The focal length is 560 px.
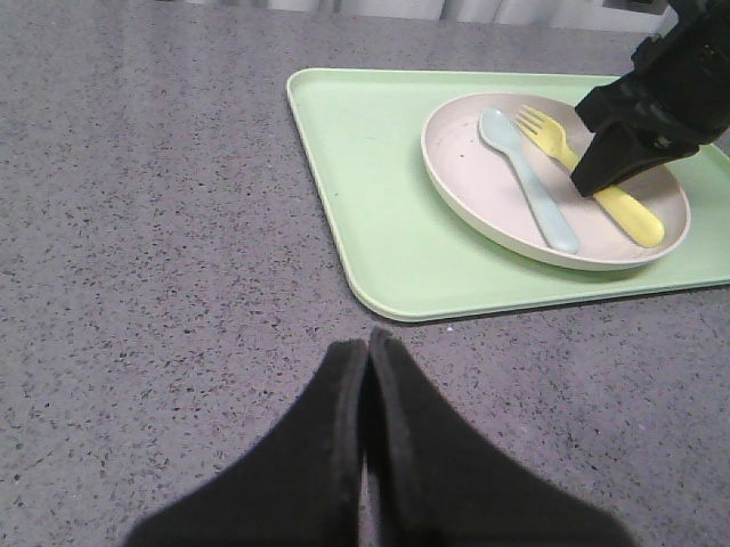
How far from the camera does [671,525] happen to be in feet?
0.868

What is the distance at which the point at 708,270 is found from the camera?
15.73 inches

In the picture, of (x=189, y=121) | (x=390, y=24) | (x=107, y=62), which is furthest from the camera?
(x=390, y=24)

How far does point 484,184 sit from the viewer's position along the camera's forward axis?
41.8cm

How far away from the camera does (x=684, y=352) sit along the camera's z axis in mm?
343

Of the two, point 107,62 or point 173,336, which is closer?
point 173,336

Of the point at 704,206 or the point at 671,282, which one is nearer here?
the point at 671,282

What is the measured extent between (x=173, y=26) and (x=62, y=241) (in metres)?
0.275

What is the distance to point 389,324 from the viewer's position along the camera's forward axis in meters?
0.318

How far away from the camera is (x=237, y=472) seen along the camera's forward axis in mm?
72

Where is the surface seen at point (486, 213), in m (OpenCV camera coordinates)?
(0.085, -0.024, 0.392)

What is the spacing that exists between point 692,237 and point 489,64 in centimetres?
26.4

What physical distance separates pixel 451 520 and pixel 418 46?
0.567m

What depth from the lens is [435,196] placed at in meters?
0.402

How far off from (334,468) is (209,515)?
0.054ft

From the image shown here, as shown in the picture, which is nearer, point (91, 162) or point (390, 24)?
point (91, 162)

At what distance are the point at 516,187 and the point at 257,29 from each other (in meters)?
0.296

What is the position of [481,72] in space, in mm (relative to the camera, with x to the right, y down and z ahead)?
(110, -166, 531)

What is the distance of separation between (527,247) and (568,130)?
17.5 centimetres

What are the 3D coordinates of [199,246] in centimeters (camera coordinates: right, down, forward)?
(-9.9, -0.1, 33.3)

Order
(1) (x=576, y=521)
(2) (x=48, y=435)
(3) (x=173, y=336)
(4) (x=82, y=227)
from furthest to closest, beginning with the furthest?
(4) (x=82, y=227) > (3) (x=173, y=336) > (2) (x=48, y=435) > (1) (x=576, y=521)

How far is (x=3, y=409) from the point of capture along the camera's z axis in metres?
0.247

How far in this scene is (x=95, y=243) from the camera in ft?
1.052
